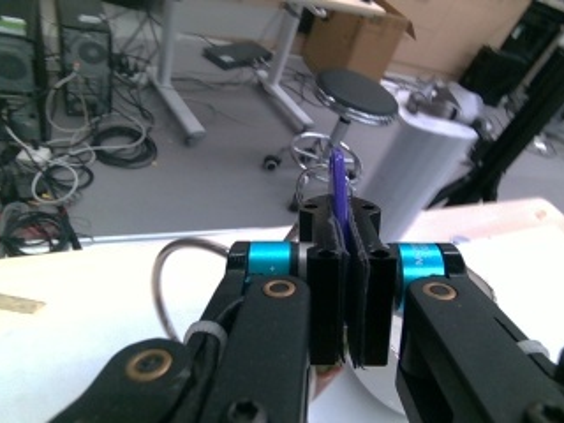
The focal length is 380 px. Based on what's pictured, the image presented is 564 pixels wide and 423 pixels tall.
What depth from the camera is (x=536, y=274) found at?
526mm

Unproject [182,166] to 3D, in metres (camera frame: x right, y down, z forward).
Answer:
(-0.372, -0.169, 1.459)

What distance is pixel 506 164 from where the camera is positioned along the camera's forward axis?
1.391 metres

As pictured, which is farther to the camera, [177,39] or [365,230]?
[177,39]

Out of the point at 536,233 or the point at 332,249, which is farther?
the point at 536,233

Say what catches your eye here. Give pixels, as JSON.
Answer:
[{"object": "thin purple strip", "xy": [341, 187]}]

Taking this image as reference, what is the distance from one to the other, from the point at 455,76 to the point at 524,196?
143.3 cm

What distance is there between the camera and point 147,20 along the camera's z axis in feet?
7.337

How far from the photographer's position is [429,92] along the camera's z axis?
8.068 feet

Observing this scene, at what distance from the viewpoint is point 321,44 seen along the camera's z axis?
2.335 metres

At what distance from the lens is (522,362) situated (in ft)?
0.171

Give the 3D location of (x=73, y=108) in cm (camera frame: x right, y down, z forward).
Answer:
(-76.5, -37.9, 143.4)

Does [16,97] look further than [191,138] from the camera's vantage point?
No

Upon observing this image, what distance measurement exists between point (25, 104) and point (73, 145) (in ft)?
0.600

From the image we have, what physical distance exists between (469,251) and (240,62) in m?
1.922

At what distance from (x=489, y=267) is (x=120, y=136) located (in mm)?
1346

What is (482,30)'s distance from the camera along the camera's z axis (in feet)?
9.534

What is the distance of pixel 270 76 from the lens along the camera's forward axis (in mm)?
1991
